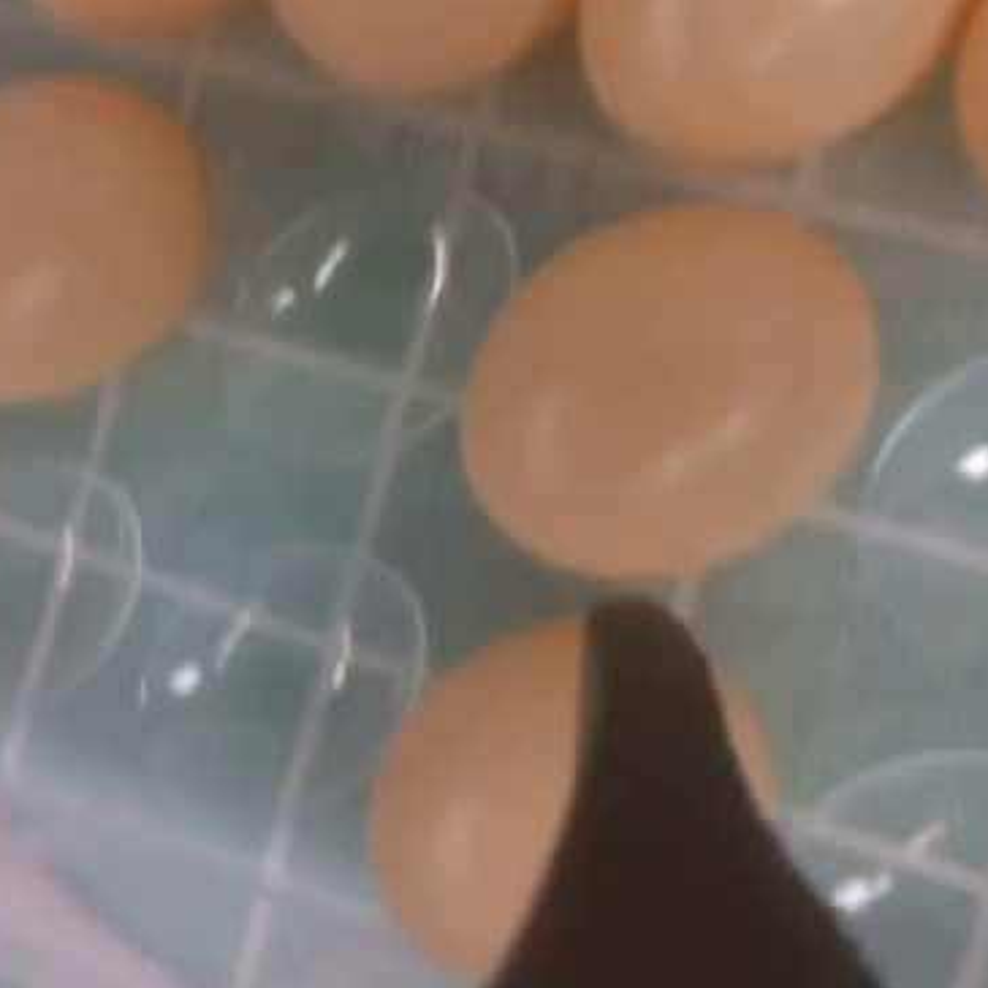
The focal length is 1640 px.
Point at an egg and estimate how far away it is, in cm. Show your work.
Position in the image: (481, 821)
Edge pixels: (412, 943), (545, 625)
Span in pixels = sqrt((545 - 412)^2 + (943 - 625)^2) = 345 px
True span ≈ 4.3 cm
Depth = focal length * true span / span in pixels = 1640 * 4.3 / 345 = 20.4 cm
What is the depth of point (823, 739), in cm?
22.2
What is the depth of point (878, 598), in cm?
22.1
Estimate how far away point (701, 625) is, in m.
0.229
